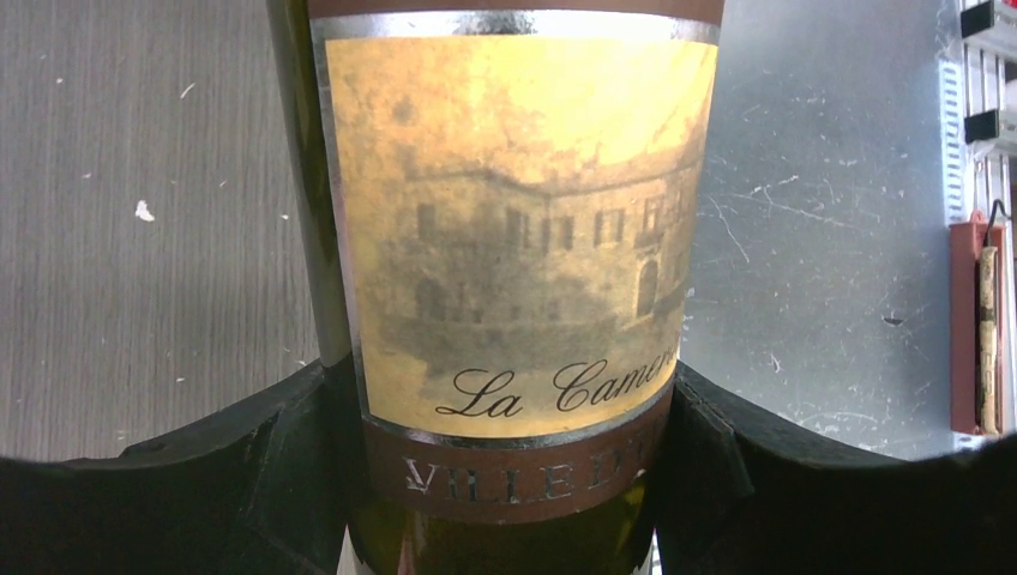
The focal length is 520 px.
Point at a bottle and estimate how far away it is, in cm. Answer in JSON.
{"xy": [495, 119], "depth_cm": 6.1}
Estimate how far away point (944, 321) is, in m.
0.497
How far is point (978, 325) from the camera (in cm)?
48.7
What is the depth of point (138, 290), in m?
0.246
